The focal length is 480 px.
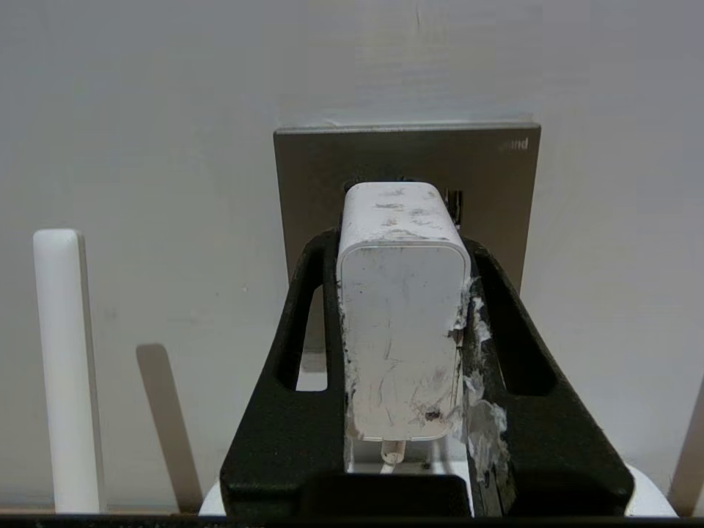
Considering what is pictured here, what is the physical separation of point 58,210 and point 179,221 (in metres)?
0.052

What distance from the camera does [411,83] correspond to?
176mm

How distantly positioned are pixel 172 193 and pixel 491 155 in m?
0.126

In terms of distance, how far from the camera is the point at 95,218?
8.02 inches

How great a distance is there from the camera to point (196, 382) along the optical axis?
0.753 ft

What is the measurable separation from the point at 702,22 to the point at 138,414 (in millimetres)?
284

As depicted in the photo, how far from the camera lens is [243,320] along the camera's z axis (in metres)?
0.216

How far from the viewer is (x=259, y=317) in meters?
0.215

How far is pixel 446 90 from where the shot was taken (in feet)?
0.578

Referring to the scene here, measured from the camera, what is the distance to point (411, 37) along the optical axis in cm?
17.1

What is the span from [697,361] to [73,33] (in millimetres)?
282

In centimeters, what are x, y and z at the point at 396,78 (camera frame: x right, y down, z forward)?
(1.6, -6.7, 17.6)

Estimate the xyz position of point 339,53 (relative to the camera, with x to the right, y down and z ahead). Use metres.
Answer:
(-0.005, -0.076, 0.174)

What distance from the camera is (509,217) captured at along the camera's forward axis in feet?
0.598

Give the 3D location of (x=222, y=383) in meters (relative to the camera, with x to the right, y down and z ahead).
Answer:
(-0.062, 0.057, 0.229)

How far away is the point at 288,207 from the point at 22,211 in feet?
0.389

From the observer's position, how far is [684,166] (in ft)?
0.587

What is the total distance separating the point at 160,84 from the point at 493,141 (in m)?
0.126
